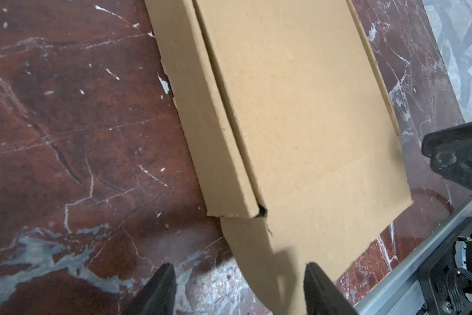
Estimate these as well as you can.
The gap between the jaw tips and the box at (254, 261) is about 1.7 cm.
